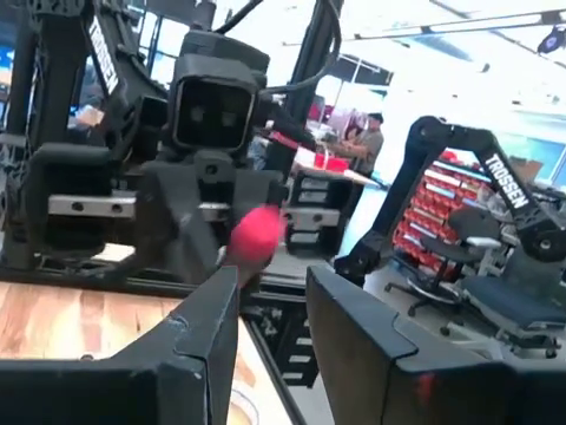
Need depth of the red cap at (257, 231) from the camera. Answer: 12.0 cm
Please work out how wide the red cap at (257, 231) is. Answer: 1.4 cm
